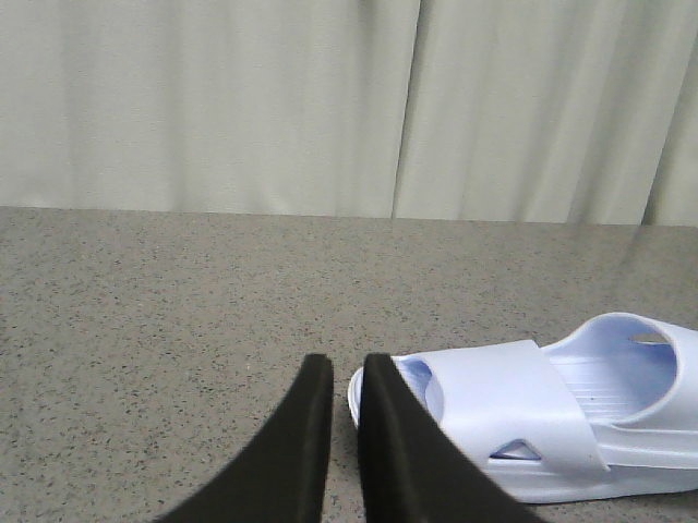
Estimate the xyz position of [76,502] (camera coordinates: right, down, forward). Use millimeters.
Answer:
(-134, 129, 267)

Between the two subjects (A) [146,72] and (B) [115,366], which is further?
(A) [146,72]

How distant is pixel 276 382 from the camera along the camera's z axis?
0.365 m

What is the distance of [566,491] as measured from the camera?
11.56 inches

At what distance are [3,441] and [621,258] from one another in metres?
0.639

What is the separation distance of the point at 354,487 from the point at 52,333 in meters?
0.235

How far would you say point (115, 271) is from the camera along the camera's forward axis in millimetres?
463

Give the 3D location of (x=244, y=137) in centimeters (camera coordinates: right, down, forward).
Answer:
(-11.5, -11.2, 58.8)

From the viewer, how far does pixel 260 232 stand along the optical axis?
0.574 metres

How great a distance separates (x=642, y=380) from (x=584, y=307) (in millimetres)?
201

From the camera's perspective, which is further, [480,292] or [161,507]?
[480,292]

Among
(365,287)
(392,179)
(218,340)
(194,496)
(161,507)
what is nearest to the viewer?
(194,496)

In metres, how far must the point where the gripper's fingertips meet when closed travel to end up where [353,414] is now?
0.190

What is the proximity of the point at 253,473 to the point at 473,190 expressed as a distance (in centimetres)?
65.7

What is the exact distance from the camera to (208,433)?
0.318 meters

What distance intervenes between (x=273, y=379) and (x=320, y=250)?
0.209 metres

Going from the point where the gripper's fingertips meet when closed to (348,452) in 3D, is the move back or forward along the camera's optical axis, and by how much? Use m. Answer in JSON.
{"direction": "forward", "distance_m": 0.204}

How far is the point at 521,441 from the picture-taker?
11.21 inches

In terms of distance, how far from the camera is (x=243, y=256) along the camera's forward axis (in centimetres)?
52.1

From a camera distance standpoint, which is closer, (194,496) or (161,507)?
(194,496)

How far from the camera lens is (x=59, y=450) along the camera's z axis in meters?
0.292

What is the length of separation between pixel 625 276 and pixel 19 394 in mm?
588

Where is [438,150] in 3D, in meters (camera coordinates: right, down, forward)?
(0.108, -0.107, 0.648)

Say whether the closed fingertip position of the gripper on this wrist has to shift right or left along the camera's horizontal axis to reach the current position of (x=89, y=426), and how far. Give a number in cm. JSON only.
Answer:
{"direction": "left", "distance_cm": 14.8}

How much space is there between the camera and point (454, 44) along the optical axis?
596mm

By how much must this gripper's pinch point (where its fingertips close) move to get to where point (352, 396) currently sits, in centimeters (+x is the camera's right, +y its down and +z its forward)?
(0.2, 5.6, 19.0)

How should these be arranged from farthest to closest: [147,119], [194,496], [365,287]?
[147,119]
[365,287]
[194,496]
